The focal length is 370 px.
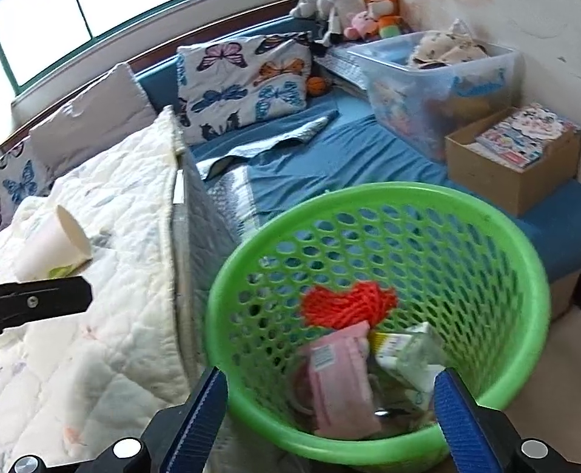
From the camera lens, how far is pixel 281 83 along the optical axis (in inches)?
58.09

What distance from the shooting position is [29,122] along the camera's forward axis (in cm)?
174.0

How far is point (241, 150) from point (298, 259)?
897 millimetres

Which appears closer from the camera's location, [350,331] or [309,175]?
[350,331]

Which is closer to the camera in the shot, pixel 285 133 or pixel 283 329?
pixel 283 329

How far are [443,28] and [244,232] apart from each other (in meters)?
0.879

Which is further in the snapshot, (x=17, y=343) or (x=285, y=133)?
(x=285, y=133)

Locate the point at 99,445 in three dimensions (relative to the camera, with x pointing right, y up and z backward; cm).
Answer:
(-13.1, -13.2, -19.5)

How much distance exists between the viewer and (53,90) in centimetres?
199.1

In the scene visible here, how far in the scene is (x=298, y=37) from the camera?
1.513m

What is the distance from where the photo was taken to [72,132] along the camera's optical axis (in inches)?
57.87

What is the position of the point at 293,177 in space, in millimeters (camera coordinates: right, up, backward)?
(8, 157, -990)

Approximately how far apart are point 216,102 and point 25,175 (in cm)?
101.4

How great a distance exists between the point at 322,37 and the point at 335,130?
0.618 m

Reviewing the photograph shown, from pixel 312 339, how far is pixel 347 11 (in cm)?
144.2

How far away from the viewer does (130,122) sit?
1517mm

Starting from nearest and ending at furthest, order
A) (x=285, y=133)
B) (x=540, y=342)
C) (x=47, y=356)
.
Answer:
(x=540, y=342) → (x=47, y=356) → (x=285, y=133)

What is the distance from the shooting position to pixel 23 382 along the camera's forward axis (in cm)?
26.4

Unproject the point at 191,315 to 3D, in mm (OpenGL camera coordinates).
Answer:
(-77, -59, -277)

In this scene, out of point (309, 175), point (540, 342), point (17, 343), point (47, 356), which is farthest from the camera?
point (309, 175)

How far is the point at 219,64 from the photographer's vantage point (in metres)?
1.490

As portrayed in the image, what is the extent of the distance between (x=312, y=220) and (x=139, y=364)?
219 mm

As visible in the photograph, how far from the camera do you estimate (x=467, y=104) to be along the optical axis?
761 millimetres
